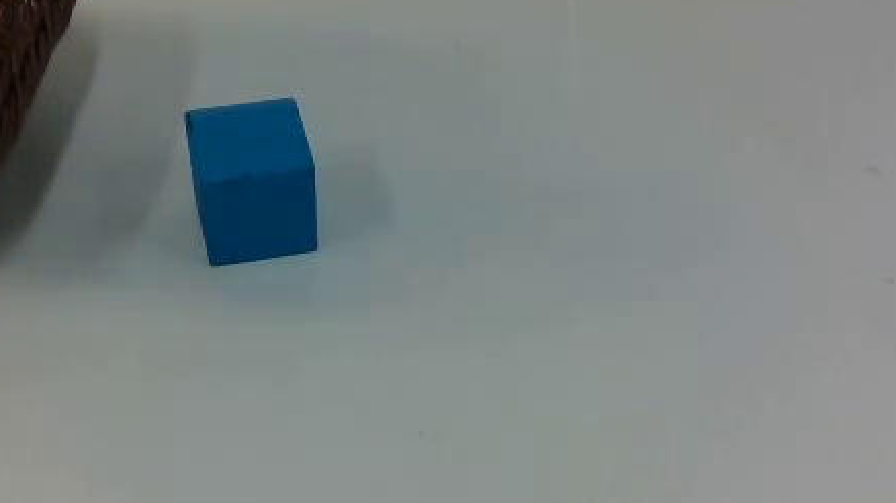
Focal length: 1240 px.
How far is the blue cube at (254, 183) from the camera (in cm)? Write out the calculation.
True span ≈ 6.7 cm
Edges: (243, 104), (266, 260)
Span in pixels = sqrt((266 - 243)^2 + (260 - 104)^2) = 158 px
Depth = focal length * true span / span in pixels = 1240 * 6.7 / 158 = 52.6 cm
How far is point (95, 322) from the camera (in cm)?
52.8
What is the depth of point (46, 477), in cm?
47.6
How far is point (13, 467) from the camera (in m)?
0.48
